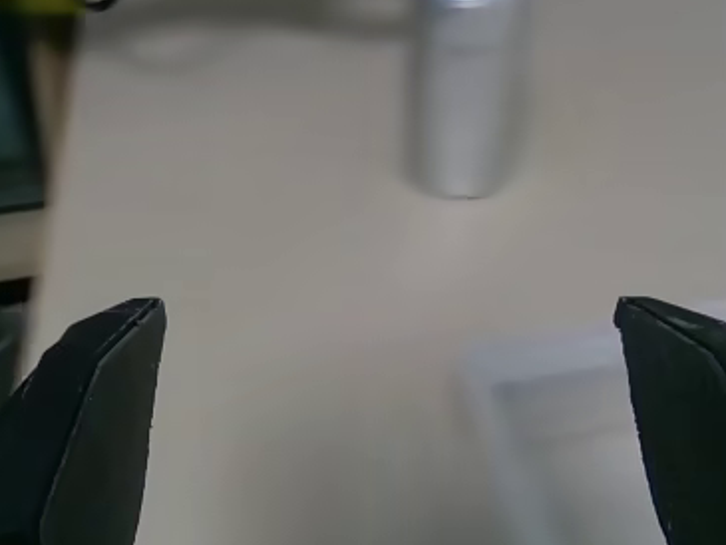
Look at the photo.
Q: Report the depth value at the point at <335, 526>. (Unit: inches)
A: roughly 9.5 in
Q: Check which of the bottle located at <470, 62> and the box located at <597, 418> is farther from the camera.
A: the bottle
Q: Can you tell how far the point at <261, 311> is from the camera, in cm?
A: roughly 32.2 cm
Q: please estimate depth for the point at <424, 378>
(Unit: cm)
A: roughly 29.1 cm
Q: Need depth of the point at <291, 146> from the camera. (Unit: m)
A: roughly 0.429 m
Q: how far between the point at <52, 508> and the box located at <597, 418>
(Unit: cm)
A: roughly 22.0 cm
